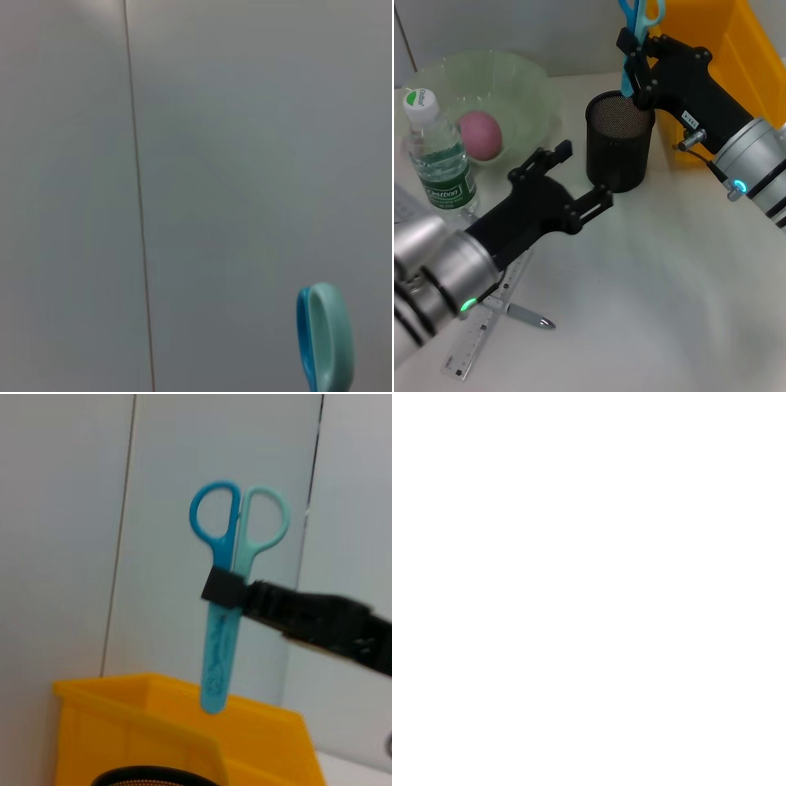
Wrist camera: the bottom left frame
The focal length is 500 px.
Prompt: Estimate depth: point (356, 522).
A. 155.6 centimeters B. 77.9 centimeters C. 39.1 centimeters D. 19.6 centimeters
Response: B. 77.9 centimeters

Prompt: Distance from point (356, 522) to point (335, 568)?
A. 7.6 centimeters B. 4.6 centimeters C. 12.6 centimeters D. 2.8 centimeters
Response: A. 7.6 centimeters

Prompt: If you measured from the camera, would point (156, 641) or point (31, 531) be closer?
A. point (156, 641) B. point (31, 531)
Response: B. point (31, 531)

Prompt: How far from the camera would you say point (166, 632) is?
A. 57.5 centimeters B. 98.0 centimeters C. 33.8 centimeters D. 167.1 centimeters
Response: A. 57.5 centimeters

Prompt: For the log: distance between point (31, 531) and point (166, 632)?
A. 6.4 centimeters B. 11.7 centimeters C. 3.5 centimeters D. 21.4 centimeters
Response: D. 21.4 centimeters

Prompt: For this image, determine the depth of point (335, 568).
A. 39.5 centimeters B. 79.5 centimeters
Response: B. 79.5 centimeters

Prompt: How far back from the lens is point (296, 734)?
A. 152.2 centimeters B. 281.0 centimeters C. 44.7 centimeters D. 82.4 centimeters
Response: C. 44.7 centimeters

